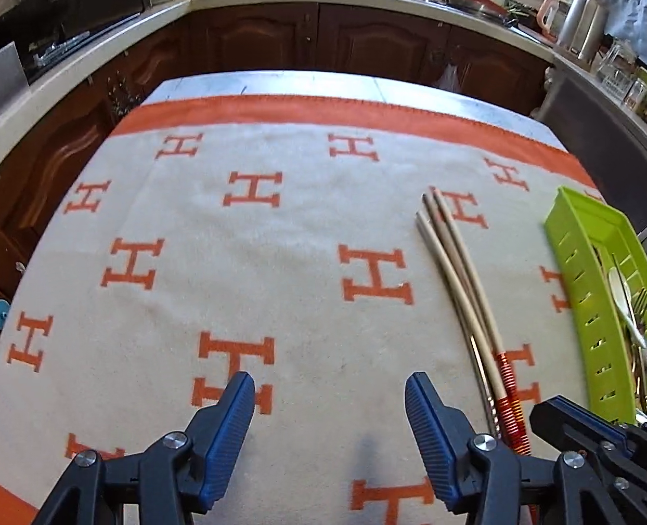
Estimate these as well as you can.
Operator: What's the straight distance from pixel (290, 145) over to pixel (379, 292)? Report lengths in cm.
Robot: 17.4
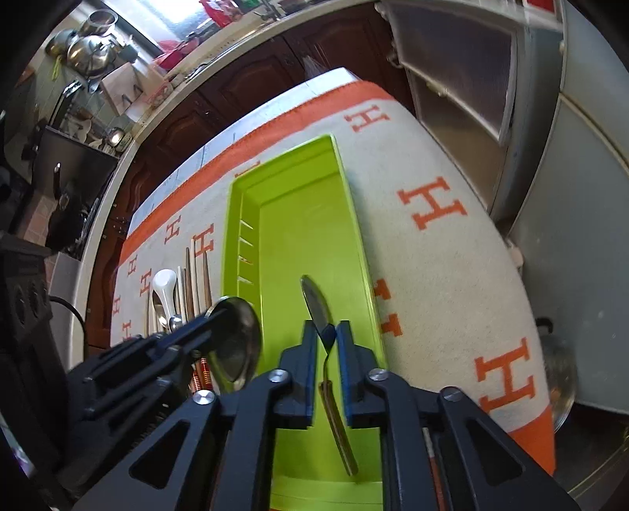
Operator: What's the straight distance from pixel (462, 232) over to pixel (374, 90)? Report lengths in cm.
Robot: 25.8
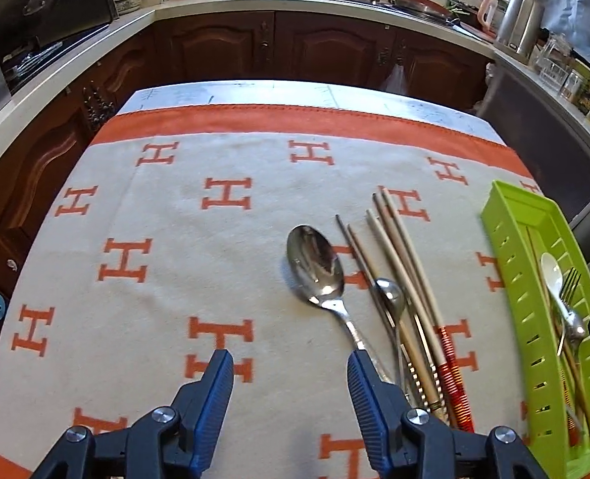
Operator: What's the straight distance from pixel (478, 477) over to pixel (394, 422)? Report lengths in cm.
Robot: 3.3
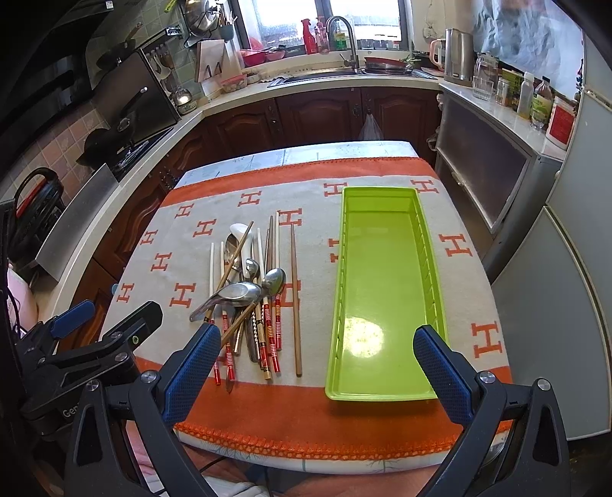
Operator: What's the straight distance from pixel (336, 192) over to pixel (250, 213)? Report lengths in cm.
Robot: 16.7
